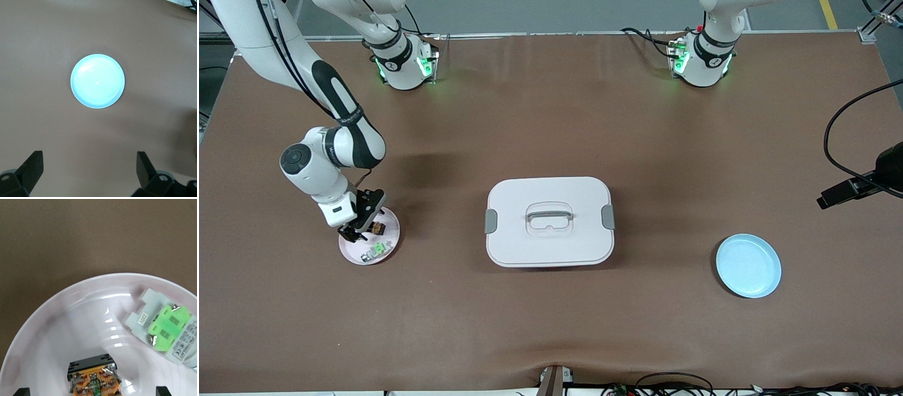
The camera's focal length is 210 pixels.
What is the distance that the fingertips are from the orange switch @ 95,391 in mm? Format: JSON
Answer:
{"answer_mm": 22}
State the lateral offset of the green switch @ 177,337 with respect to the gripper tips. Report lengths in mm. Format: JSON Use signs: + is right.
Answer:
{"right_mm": 59}
